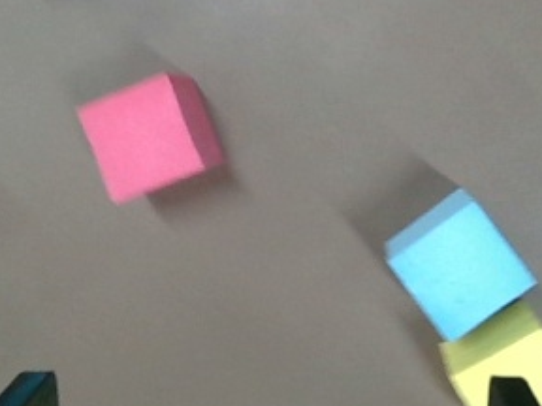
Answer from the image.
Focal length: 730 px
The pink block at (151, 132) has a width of 7.5 centimeters.
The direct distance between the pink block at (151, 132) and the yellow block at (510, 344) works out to 23.9 centimeters.
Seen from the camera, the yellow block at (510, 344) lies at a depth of 41.4 centimeters.
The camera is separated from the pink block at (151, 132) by 42.2 centimeters.
